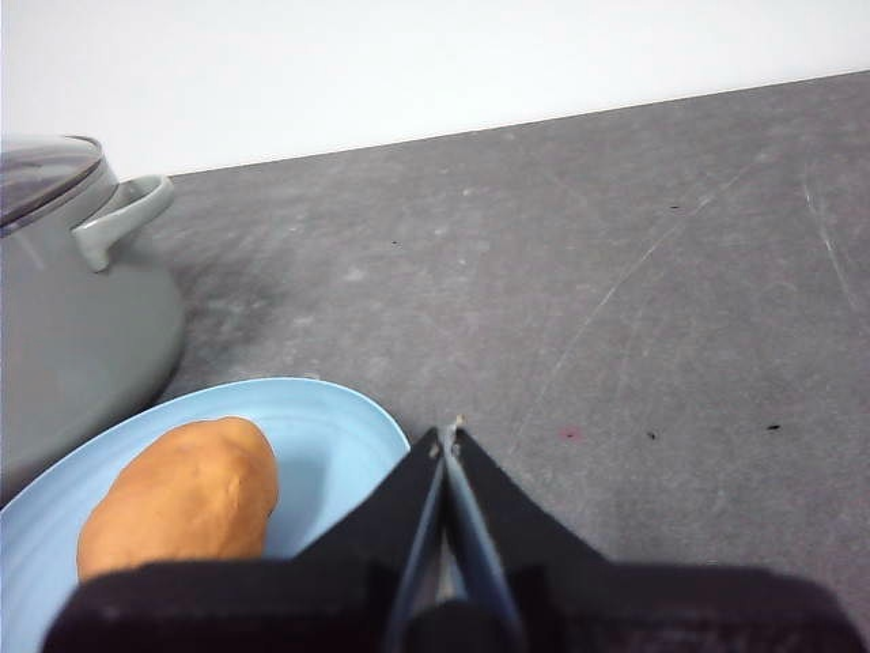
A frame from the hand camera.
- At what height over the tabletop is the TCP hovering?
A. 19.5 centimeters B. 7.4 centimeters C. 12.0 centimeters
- C
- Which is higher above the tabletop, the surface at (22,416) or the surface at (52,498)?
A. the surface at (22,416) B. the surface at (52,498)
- A
